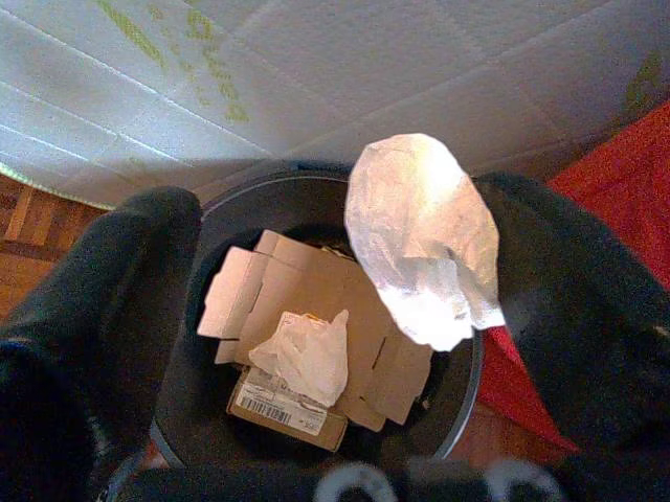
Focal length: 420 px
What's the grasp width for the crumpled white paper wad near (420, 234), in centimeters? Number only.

3.2

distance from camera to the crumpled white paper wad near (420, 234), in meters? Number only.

0.087

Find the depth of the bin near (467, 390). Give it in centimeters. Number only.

34.1

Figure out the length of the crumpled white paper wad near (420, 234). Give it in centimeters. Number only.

5.0

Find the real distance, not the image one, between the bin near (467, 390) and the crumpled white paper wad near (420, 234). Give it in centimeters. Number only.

29.3

